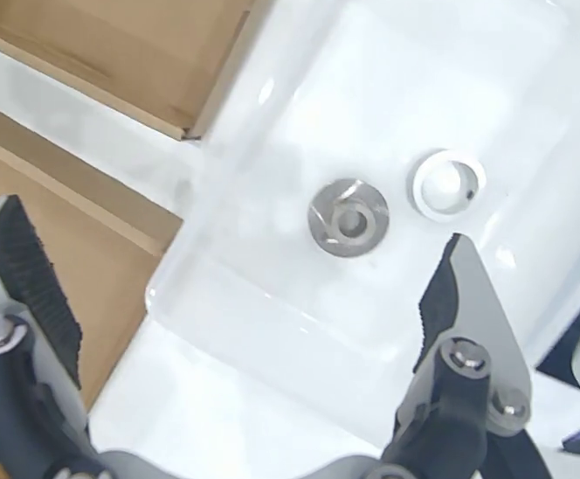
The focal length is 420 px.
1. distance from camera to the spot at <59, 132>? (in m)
Its depth is about 0.286 m.
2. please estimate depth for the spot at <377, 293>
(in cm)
It's 32.5 cm away.
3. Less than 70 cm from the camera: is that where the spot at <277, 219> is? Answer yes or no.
yes
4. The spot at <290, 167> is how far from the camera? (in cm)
The camera is 29.9 cm from the spot at <290, 167>.
